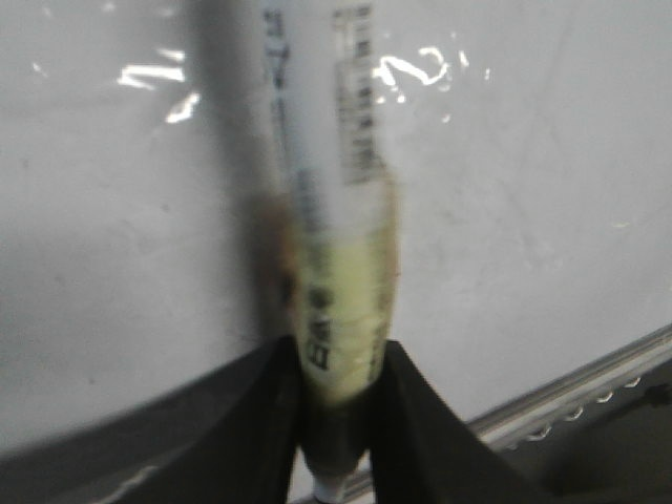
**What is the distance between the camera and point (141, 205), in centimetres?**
8 centimetres.

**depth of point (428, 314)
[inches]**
5 inches.

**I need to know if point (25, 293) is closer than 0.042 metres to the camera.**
No.

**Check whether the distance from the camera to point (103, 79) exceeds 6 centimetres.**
Yes.

